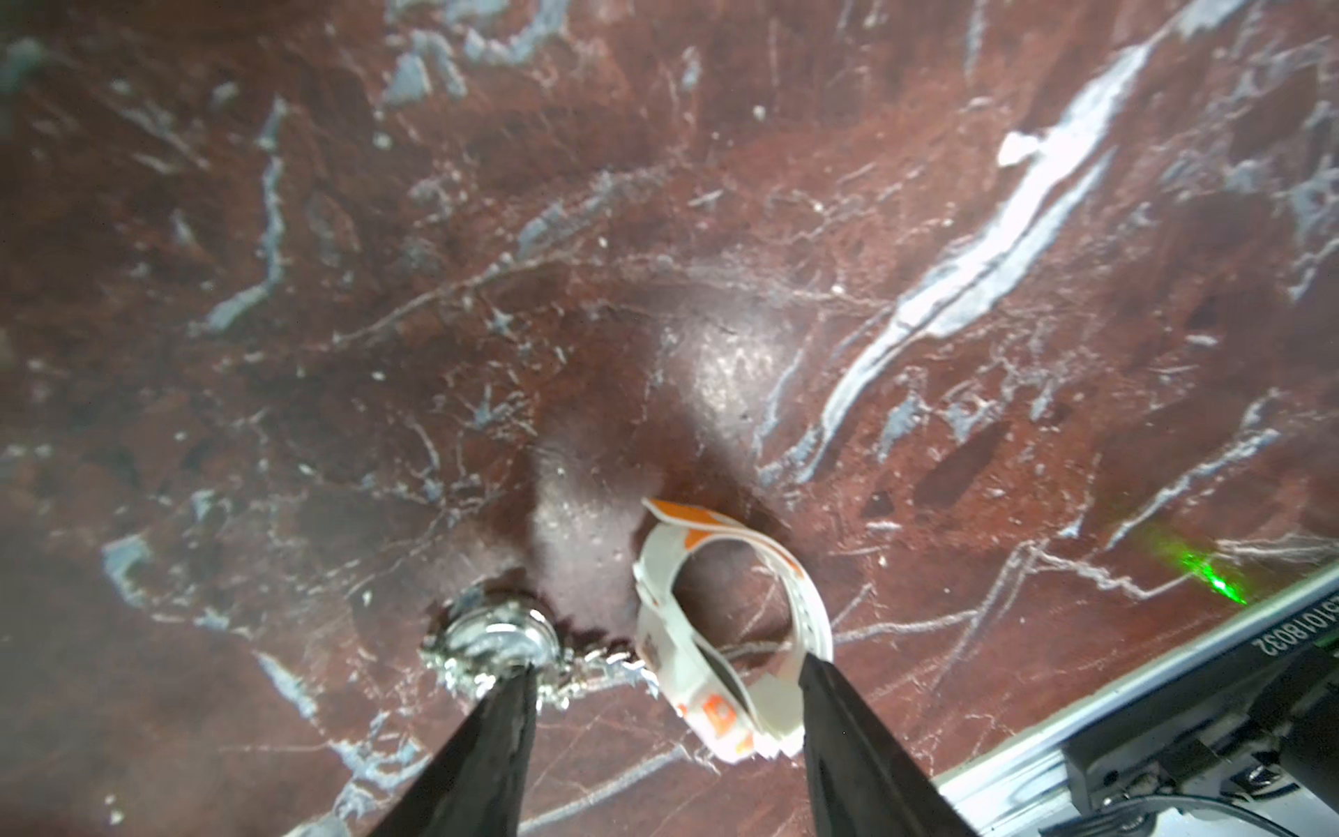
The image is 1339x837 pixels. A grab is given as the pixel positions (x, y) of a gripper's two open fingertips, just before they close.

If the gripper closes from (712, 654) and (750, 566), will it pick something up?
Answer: No

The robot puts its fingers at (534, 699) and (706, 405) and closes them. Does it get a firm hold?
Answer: No

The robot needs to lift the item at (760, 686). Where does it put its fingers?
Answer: [[604, 677], [766, 603]]

